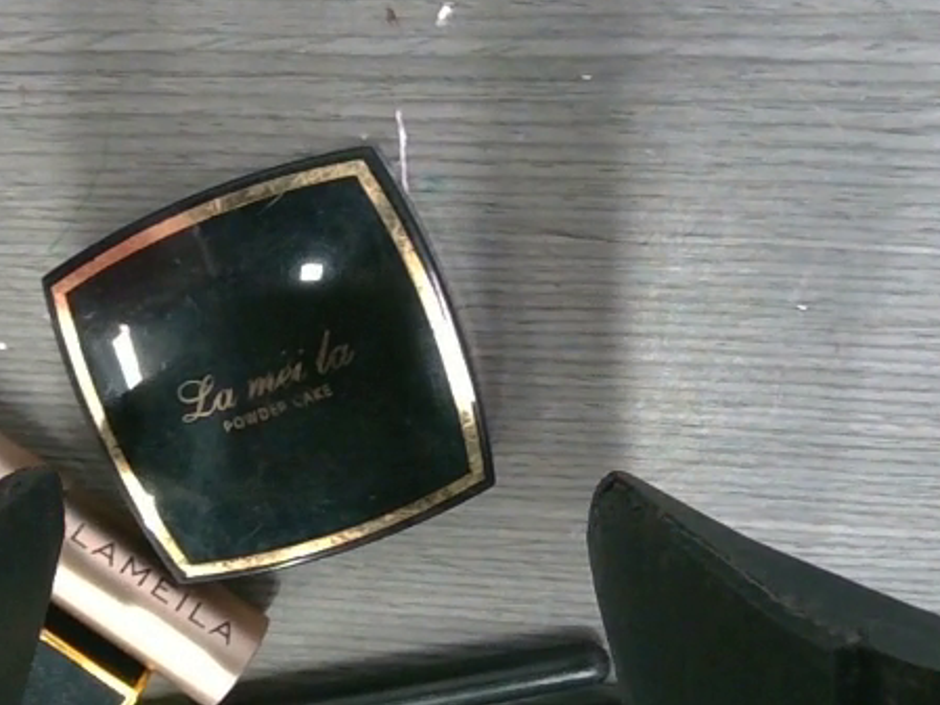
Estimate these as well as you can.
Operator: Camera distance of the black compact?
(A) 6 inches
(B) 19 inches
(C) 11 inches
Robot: (A) 6 inches
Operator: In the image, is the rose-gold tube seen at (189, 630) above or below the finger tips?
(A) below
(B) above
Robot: (A) below
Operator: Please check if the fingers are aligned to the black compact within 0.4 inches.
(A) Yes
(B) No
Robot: (B) No
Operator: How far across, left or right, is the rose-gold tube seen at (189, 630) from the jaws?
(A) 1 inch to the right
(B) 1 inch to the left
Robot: (B) 1 inch to the left
